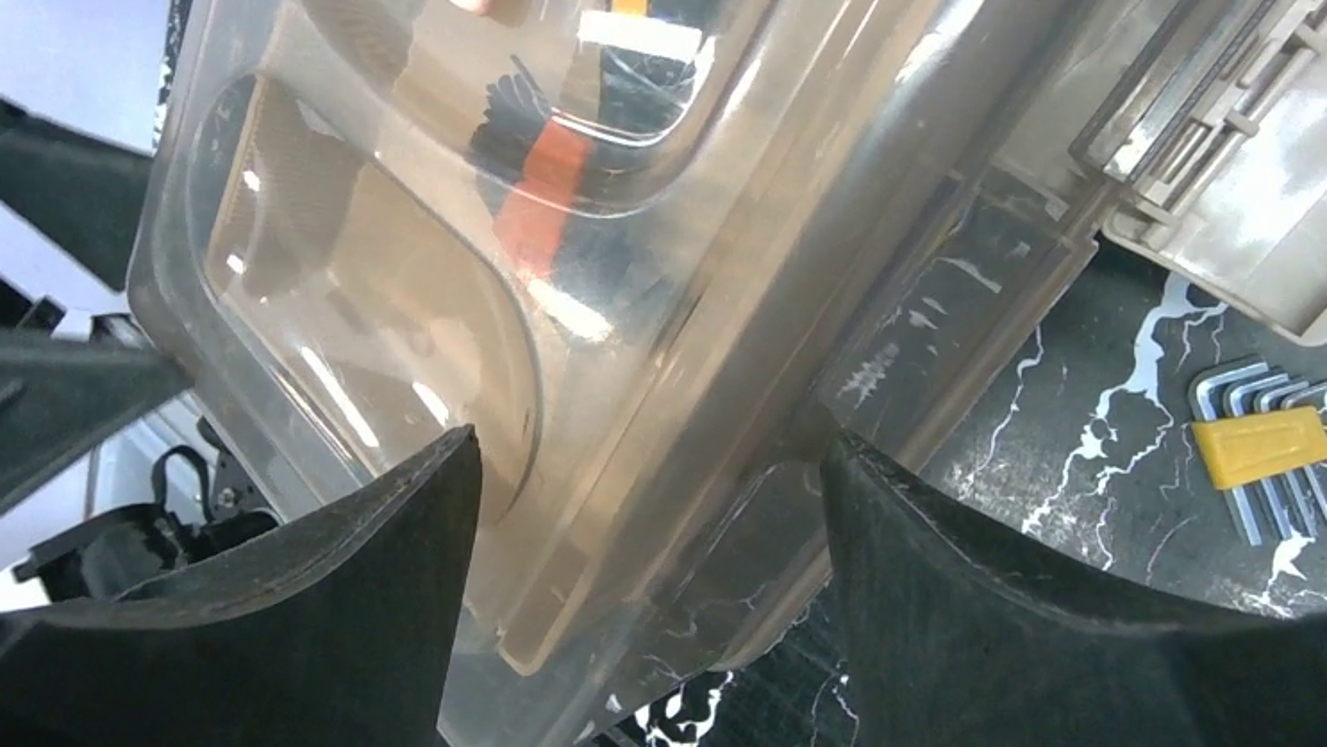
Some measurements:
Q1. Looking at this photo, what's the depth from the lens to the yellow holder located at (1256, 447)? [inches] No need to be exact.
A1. 10 in.

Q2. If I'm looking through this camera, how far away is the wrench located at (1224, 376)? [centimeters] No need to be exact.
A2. 25 cm.

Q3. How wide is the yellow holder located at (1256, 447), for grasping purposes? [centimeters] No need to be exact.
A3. 2 cm.

